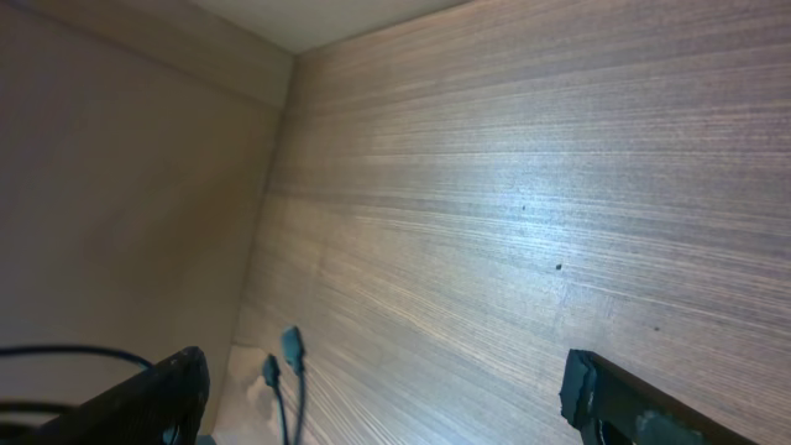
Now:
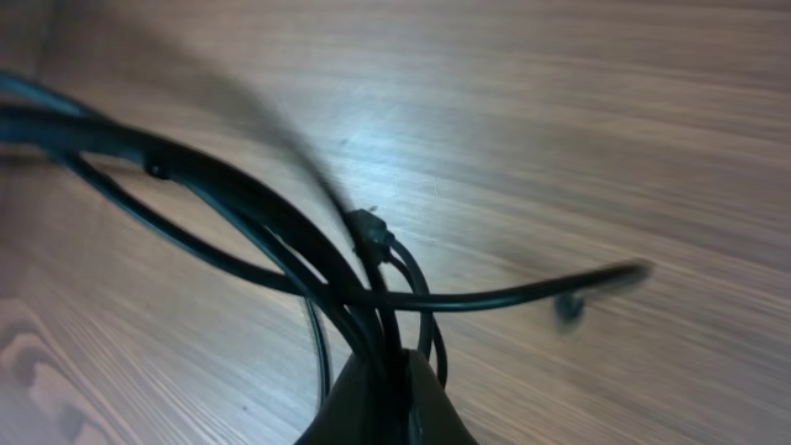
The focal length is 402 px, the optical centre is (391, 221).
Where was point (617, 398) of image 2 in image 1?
out of view
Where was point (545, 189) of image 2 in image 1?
[760, 238]
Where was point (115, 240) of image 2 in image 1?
[329, 300]
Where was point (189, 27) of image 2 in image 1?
[379, 125]
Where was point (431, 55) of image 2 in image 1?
[605, 120]
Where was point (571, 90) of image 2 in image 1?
[778, 134]
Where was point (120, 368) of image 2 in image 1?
[337, 409]
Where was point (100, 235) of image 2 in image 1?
[317, 296]
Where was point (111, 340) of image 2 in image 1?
[329, 384]
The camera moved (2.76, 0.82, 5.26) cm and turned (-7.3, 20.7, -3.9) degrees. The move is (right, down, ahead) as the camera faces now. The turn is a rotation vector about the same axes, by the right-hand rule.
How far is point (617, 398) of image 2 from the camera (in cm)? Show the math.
Match in image 1: out of view, so can't triangulate
Depth ≈ 23.4 cm
